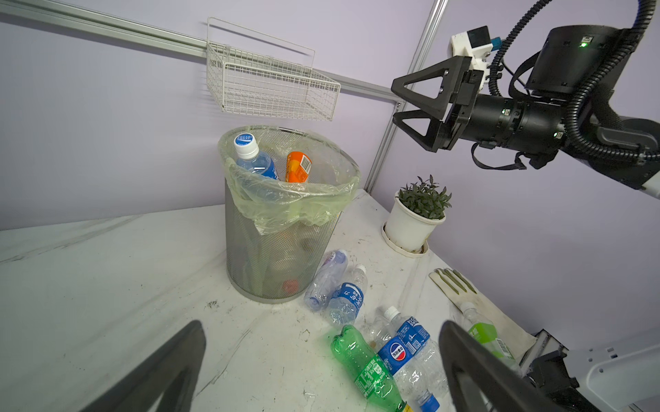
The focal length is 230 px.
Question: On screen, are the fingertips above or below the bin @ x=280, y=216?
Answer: below

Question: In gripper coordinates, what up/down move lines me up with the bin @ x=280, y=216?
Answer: 82 mm down

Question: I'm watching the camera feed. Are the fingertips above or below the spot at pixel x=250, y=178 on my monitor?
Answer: below

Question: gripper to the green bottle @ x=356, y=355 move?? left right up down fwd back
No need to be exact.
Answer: 61 mm to the right / 324 mm down / 192 mm forward

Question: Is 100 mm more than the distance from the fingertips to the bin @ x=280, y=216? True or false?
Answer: false

